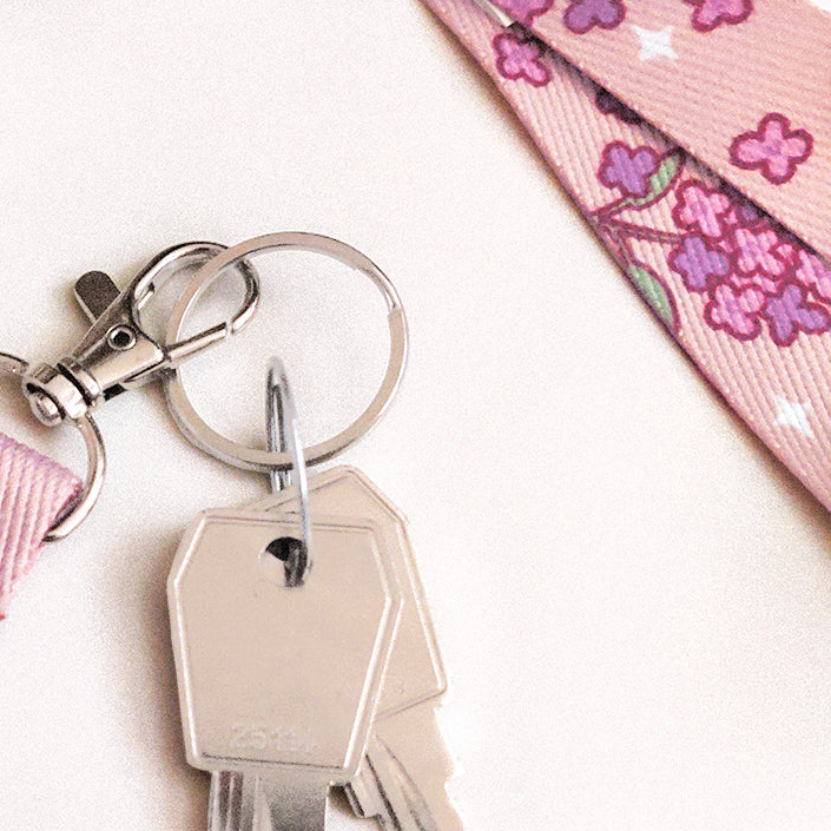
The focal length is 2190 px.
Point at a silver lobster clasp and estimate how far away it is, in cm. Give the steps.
Pixel: (125, 338)
Opposite edges: (32, 406), (246, 262)
Apparent span = sqrt((246 - 32)**2 + (406 - 262)**2) = 258 px
Physical span ~ 2.7 cm
Depth = focal length * physical span / apparent span = 2190 * 2.7 / 258 = 22.9 cm
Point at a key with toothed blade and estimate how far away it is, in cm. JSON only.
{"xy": [274, 716], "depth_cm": 22.1}
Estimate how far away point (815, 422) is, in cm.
23.3
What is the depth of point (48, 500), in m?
0.225
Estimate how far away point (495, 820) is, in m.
0.223
